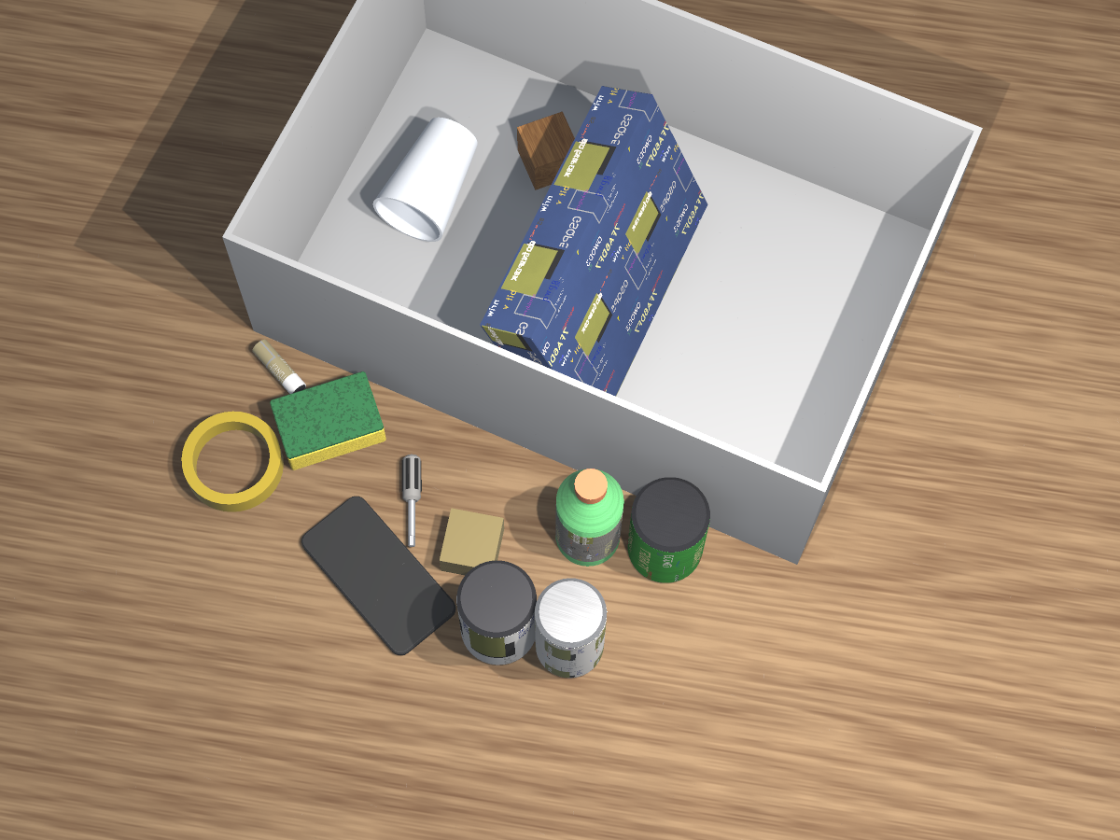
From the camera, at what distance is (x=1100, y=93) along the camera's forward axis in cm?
223.6

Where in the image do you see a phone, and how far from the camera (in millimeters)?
(378, 575), 2032 millimeters

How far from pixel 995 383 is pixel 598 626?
1.686 feet

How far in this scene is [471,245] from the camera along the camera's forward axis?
2.165m

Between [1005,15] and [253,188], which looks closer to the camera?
[253,188]

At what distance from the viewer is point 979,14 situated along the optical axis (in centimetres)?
227.0

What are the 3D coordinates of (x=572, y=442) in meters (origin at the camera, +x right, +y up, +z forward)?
(0.012, -0.022, 2.013)

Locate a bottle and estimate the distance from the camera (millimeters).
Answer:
(589, 517), 1932 millimeters

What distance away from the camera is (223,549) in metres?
2.049

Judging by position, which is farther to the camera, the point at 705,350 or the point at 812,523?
the point at 705,350

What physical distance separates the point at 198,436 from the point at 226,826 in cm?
38.4

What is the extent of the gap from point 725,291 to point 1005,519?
0.365 metres

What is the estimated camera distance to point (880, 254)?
2.163 meters

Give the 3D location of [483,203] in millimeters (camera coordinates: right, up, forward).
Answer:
(-80, 227, 2182)

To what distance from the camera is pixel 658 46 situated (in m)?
2.081

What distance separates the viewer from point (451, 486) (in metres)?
2.073

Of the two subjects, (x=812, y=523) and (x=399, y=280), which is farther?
(x=399, y=280)

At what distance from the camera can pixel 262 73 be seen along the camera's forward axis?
7.346 feet

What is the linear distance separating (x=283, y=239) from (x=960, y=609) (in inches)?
29.98
